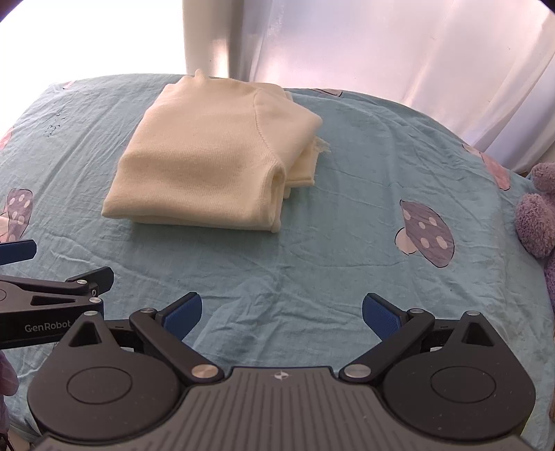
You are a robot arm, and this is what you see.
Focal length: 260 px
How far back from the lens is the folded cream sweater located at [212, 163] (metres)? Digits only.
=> 0.242
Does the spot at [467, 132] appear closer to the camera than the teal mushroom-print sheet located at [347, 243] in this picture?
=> no
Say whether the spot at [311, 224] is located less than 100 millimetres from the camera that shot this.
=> no
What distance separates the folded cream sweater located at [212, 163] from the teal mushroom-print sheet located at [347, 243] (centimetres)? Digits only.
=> 16.3
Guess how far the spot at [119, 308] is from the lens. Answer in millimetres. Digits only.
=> 212
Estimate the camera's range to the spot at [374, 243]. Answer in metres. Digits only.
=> 0.274
